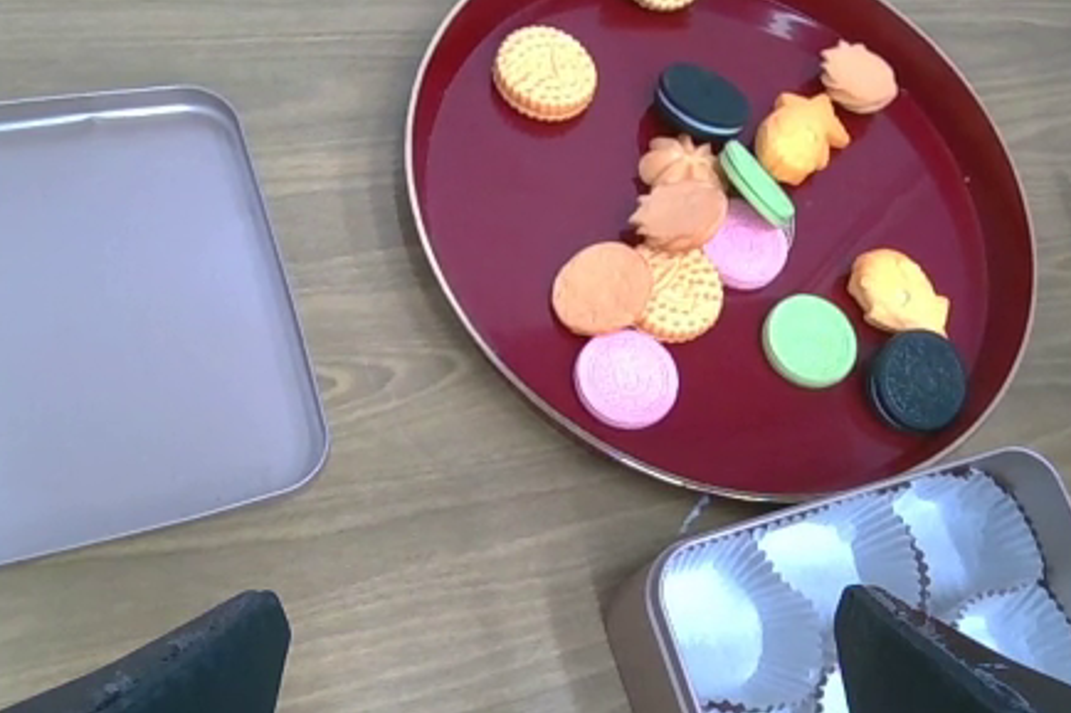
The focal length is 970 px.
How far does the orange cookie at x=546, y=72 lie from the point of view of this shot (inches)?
Looks like 17.2 inches.
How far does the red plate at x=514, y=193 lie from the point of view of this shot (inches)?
Looks like 16.8 inches.
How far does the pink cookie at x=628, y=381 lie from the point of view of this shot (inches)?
Looks like 15.9 inches.
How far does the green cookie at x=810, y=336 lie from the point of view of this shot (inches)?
Looks like 17.0 inches.
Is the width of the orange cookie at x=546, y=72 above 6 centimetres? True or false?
False
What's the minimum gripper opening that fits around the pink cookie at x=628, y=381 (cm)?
It's about 4.4 centimetres across.
